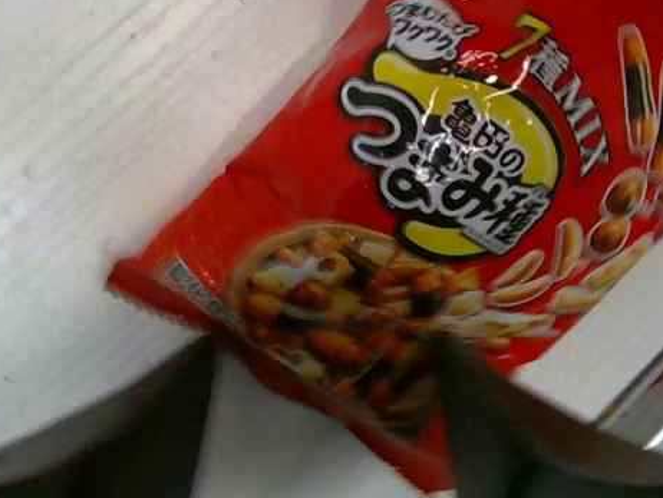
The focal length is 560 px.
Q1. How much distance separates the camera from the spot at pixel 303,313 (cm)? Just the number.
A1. 13.0

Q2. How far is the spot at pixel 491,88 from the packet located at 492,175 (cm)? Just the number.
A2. 1.9

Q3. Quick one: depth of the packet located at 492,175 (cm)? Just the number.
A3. 12.6

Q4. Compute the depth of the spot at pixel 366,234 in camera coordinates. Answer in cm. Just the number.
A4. 12.7

